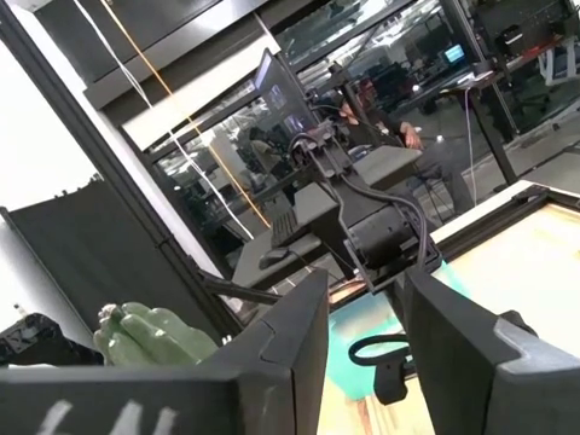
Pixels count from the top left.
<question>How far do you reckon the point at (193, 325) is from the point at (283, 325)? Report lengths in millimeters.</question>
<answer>3526 millimetres.</answer>
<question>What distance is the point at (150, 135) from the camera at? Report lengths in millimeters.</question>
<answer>3748 millimetres.</answer>
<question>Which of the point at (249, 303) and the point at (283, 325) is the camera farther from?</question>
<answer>The point at (249, 303).</answer>
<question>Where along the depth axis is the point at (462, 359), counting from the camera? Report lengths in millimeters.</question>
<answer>67 millimetres.</answer>
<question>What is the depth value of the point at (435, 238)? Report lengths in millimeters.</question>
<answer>915 millimetres.</answer>
